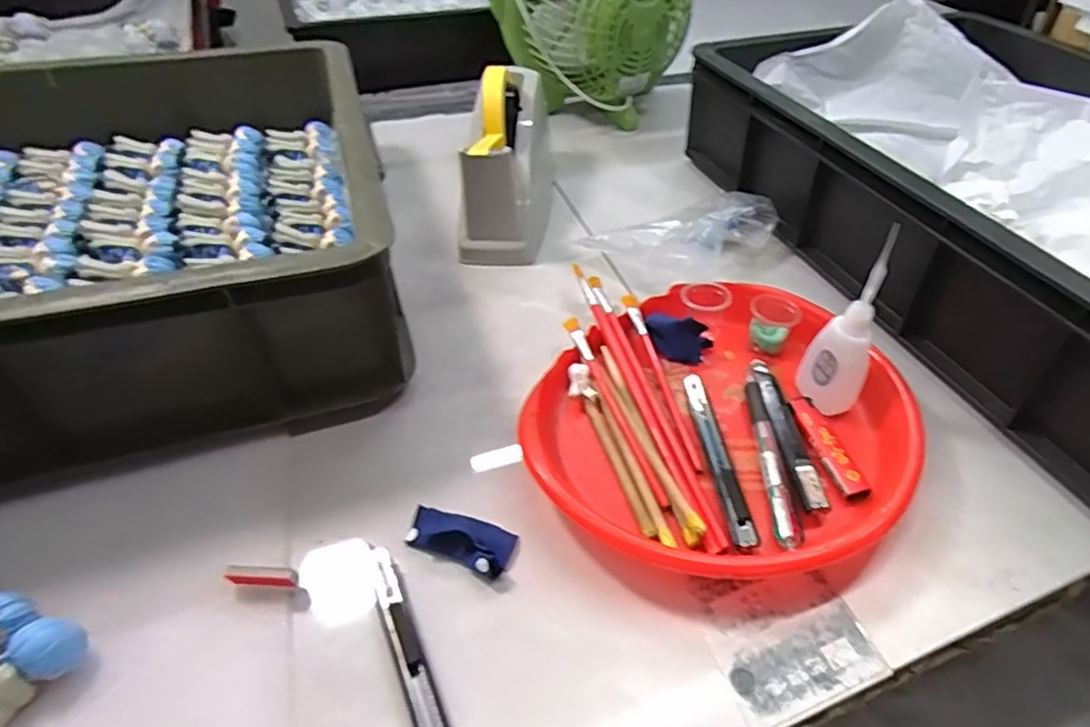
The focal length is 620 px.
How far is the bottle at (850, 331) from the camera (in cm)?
40.6
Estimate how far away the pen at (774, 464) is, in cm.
39.6
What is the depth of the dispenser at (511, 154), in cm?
60.0
